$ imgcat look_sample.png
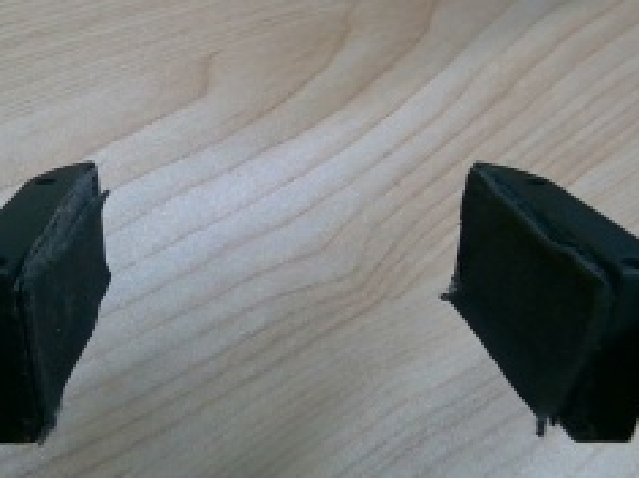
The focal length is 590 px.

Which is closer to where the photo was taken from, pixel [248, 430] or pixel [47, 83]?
pixel [248, 430]
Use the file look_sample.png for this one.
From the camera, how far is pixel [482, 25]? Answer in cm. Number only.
20.4
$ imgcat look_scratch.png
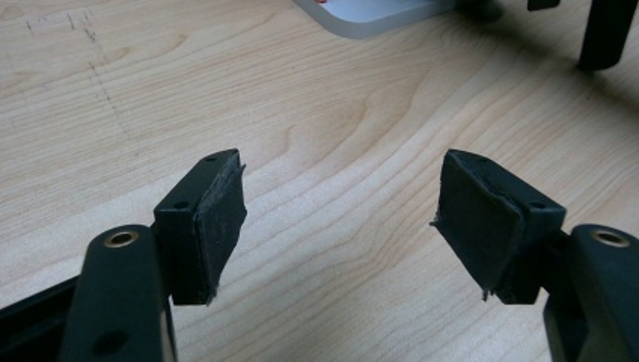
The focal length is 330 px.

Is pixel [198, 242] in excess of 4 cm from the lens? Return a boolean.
True
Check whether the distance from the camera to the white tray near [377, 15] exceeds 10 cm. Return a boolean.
True
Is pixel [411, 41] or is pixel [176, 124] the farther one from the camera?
pixel [411, 41]
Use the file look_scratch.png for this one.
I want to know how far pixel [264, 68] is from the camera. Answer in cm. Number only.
19.4
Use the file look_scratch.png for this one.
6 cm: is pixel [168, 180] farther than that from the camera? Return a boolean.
True
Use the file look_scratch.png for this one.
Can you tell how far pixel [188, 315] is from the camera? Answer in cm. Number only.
11.5
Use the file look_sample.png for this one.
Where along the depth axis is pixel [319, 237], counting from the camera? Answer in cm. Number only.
14.3
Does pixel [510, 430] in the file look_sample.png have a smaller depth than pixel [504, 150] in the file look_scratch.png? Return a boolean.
True
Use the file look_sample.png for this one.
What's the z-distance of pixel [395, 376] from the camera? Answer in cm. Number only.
13.0
